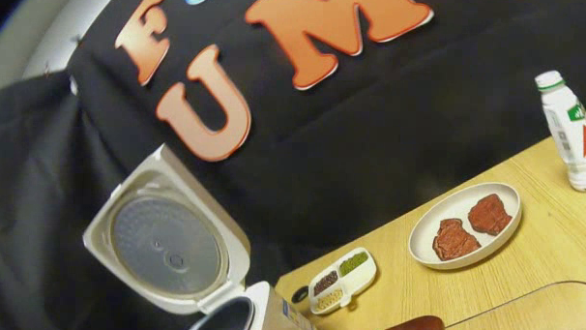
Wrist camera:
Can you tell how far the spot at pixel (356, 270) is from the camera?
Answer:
513 mm
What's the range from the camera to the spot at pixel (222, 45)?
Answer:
718 mm
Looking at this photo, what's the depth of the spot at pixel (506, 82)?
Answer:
516 mm
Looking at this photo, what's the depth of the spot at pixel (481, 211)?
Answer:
414 mm
